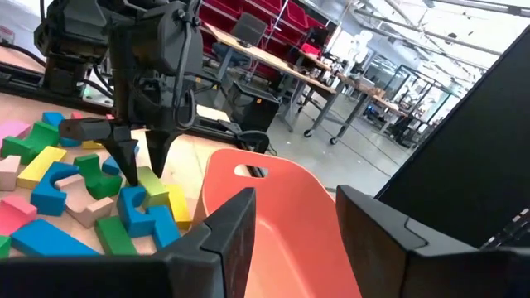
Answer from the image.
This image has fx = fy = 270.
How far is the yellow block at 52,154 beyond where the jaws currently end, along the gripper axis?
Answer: 22.7 centimeters
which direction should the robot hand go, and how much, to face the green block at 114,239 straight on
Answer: left 17.9 centimeters; down 14.0 centimeters
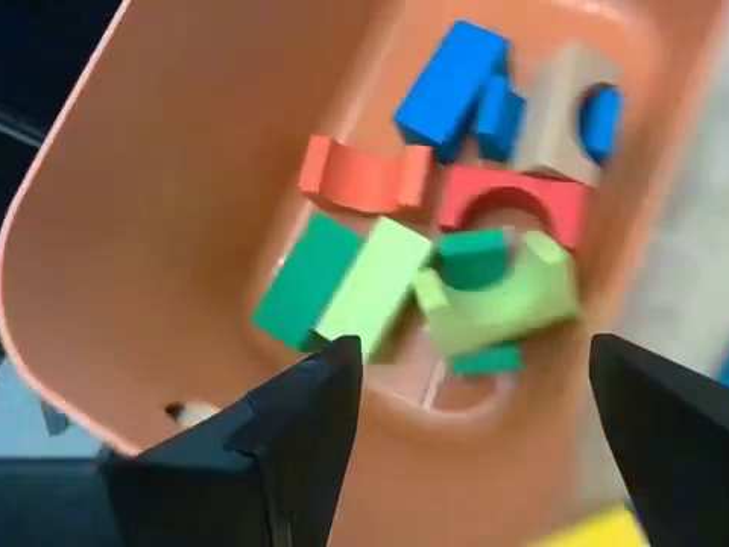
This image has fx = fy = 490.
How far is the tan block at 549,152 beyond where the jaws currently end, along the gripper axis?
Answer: 11.5 centimeters
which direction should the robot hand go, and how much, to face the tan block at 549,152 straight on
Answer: right 3.8 centimeters; up 3.5 centimeters
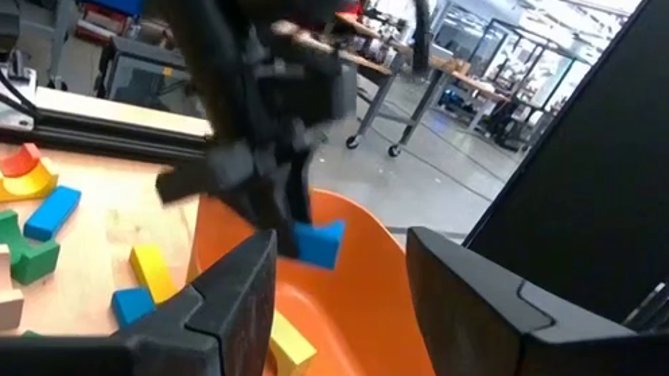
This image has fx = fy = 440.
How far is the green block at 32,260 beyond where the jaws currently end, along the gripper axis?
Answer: 19.8 centimeters
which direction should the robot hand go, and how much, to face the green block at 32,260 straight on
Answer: left 21.7 centimeters; down 13.0 centimeters
